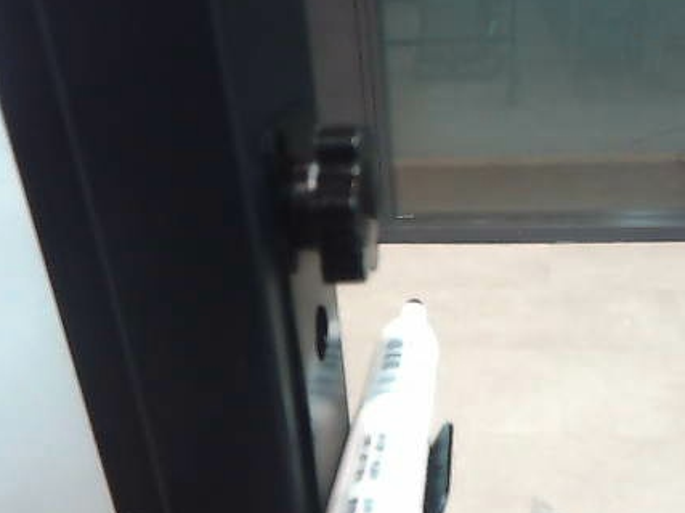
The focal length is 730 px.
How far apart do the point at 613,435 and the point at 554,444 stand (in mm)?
122

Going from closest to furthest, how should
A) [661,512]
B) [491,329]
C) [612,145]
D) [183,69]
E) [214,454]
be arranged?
[183,69] → [214,454] → [661,512] → [491,329] → [612,145]

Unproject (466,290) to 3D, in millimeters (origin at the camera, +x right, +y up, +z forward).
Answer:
(336, -94, 1962)

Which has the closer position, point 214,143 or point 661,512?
point 214,143

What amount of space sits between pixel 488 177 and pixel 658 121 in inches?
19.97

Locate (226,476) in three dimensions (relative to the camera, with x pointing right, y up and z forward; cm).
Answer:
(-1.6, -3.1, 10.6)

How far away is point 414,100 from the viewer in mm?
2096

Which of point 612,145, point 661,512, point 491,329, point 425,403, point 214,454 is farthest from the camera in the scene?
point 612,145

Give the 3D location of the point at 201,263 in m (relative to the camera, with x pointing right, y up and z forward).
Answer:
(-0.017, -0.001, 0.092)

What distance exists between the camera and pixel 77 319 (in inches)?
4.09

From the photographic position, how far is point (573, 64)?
6.510 ft

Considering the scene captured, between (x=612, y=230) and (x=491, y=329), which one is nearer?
(x=491, y=329)

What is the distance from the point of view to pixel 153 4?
79mm

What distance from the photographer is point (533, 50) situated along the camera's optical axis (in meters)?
1.984

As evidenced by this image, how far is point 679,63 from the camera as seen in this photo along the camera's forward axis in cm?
194.3

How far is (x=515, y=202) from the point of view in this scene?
2183 mm

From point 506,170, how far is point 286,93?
83.49 inches

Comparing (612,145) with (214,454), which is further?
(612,145)

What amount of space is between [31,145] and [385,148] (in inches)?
82.25

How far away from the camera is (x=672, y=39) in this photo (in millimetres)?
1919

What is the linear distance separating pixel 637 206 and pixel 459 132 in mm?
586

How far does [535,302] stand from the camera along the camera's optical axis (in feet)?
6.145

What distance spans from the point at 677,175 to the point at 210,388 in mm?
2233
